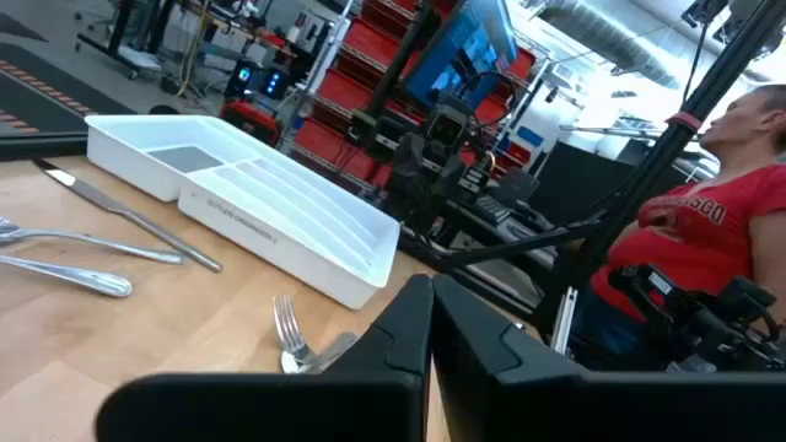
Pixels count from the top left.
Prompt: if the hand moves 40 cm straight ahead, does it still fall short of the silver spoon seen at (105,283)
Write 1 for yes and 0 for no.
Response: 0

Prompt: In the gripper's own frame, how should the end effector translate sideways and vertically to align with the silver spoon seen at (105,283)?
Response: Left 23.1 cm, down 8.7 cm

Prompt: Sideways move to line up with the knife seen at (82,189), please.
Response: Left 31.8 cm

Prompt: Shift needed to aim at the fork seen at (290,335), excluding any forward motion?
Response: Left 10.6 cm, down 15.9 cm

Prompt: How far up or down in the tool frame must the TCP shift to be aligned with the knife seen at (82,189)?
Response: Down 4.3 cm

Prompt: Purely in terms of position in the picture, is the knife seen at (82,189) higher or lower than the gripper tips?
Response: Higher

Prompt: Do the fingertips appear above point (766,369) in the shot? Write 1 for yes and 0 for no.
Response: 1

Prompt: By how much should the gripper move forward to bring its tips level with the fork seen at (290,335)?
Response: About 20.3 cm

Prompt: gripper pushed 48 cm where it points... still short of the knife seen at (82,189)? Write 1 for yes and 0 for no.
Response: 0

